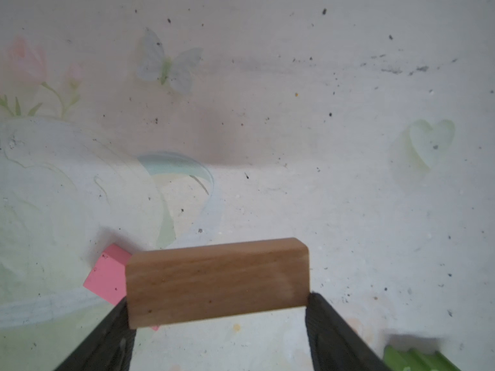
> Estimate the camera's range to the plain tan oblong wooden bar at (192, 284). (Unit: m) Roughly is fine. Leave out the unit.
0.09
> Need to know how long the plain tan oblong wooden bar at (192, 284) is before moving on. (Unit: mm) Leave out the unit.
74
